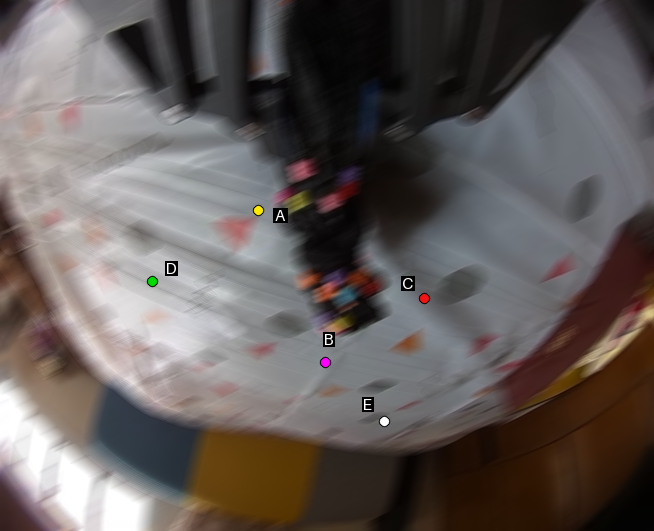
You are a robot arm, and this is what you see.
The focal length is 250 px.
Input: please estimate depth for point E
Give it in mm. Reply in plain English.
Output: Point E is at a depth of 373 millimeters.
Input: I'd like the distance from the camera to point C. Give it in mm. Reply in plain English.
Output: Point C is at a depth of 163 millimeters.
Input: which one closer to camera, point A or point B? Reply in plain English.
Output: Of the two, point A and point B, the one nearest the camera is point A.
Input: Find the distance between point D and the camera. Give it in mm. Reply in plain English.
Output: Point D is at a depth of 186 millimeters.
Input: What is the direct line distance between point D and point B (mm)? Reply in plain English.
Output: The estimated distance from point B to point D is 182 millimeters.
